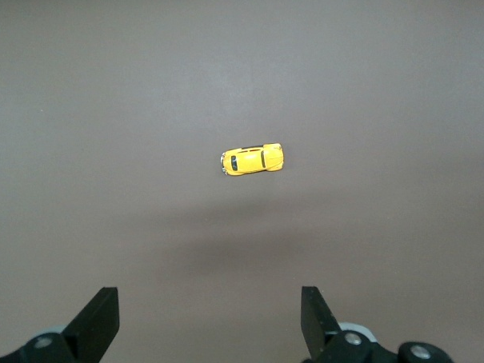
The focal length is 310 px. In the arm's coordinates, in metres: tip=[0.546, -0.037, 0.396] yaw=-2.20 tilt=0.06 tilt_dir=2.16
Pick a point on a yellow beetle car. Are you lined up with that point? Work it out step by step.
Yellow beetle car: at (241, 161)
Where the gripper would land: (229, 176)
Gap right in the image ≈ 0.020 m
Gap up in the image ≈ 0.030 m
Image right, in the arm's axes = (cos(yaw), sin(yaw)) = (cos(-2.20), sin(-2.20)) = (-0.589, -0.808)
Image up, in the arm's axes = (-sin(yaw), cos(yaw)) = (0.808, -0.589)
Move = gap right * image right + gap up * image up = 0.020 * (-0.589, -0.808) + 0.030 * (0.808, -0.589) = (0.012, -0.034) m
Goal = tip + move = (0.546, -0.037) + (0.012, -0.034) = (0.558, -0.071) m
Distance to move = sqrt(0.012^2 + (-0.034)^2) = 0.036 m
Lined up (within 0.02 m)? 0.036 >= 0.02, so no
